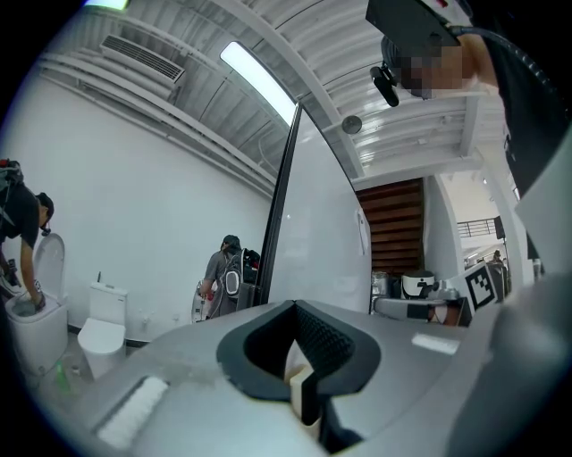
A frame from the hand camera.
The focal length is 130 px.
> Tell me the distance between the camera and pixel 291,246. (Unit: cm) Round it. Just the number.
25
> Tell me the distance between the camera and pixel 172,211. (Unit: cm) Round it. Just the number.
132
> Tell me the distance between the camera and pixel 300,236. (Unit: cm) Round it. Just the number.
27
